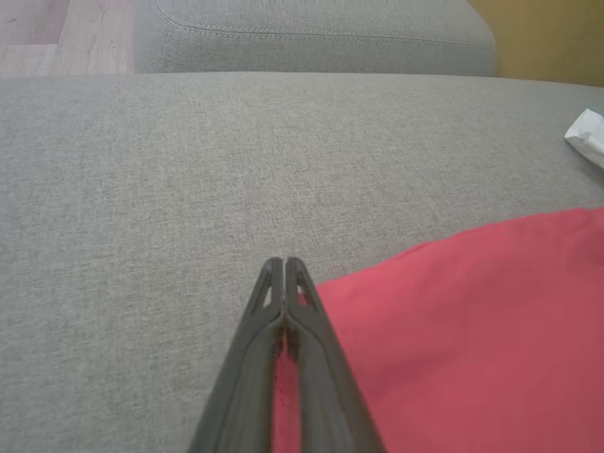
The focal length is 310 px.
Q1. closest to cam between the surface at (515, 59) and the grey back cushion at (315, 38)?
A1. the grey back cushion at (315, 38)

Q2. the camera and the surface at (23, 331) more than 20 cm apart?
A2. no

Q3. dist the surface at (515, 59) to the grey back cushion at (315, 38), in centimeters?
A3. 38.7 cm

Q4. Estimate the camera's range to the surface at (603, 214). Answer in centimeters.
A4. 19.7 cm

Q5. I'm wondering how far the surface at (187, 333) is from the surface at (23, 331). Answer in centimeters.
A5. 6.6 cm

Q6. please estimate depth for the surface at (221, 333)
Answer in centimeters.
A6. 12.6 cm

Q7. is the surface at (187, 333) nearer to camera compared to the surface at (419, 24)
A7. yes

